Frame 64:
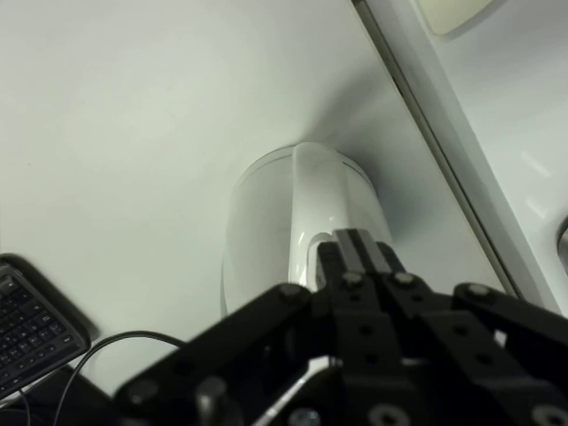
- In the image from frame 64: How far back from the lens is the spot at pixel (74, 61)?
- 0.410 meters
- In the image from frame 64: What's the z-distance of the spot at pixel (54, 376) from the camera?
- 0.577 meters
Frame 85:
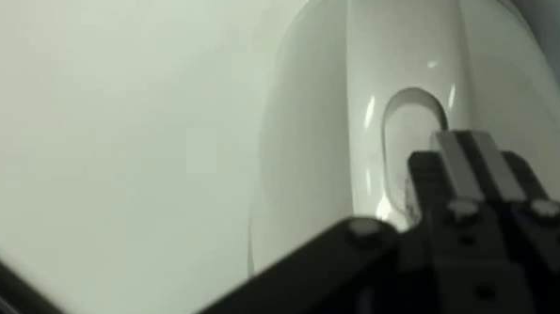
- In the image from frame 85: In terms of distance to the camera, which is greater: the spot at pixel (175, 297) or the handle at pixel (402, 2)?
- the spot at pixel (175, 297)
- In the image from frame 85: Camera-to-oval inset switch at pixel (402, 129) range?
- 0.176 meters
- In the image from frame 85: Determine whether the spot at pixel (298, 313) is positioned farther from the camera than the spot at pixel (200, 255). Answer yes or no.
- no
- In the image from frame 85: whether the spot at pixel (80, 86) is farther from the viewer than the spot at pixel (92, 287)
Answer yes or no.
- no
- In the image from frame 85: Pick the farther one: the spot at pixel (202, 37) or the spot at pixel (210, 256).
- the spot at pixel (210, 256)
